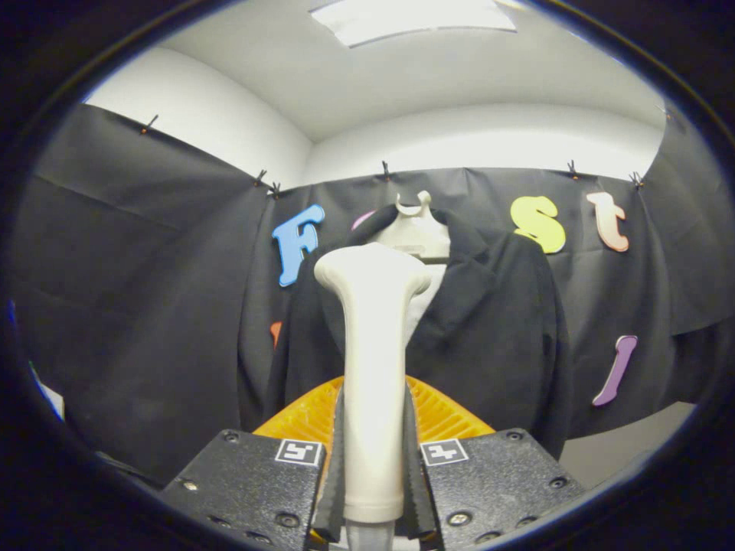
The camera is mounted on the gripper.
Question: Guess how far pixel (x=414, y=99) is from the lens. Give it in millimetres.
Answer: It's about 1352mm away.

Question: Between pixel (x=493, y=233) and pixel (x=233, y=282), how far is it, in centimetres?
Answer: It's about 89cm.

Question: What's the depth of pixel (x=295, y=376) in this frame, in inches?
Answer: Approximately 13in.

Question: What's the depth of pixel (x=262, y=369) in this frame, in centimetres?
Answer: Close to 79cm.

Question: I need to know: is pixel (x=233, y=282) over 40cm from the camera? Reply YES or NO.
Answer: YES.

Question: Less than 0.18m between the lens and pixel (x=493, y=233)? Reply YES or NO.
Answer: NO.

